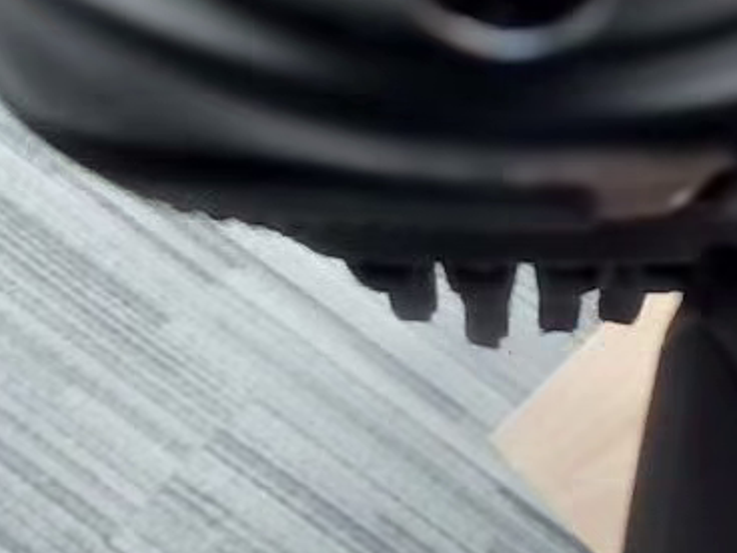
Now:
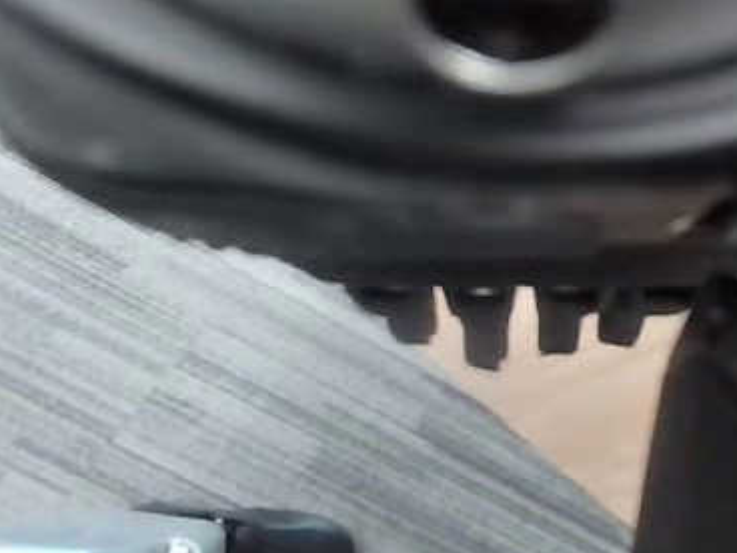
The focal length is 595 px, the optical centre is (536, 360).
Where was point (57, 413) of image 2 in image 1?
[46, 496]
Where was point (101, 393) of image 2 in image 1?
[107, 475]
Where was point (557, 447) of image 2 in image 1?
out of view
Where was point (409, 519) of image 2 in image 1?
out of view
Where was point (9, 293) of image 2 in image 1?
[22, 337]
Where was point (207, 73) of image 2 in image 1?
moved
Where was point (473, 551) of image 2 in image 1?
out of view
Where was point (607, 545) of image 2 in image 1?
out of view
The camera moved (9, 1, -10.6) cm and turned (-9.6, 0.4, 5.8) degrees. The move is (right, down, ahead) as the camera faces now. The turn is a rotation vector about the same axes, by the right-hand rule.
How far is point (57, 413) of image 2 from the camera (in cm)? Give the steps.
In image 1: (46, 496)
Lens distortion: small
With the camera's turn undone = (46, 496) rotated by (9.6, -0.4, -5.8) degrees = (65, 442)
Shift in y = 442 − 413 = 29 px
Pixels from centre = 442 − 360 = 82 px
Depth = (focal length × move down − pixels from centre × move ahead) / shift = (595 × 1 − 82 × (-10.6)) / 29 = (595 − (-869.2)) / 29 = 1464.2 / 29 = 50.5 cm
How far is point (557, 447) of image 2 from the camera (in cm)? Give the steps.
In image 1: out of view, so can't triangulate
Depth by eye ≈ 55.9 cm
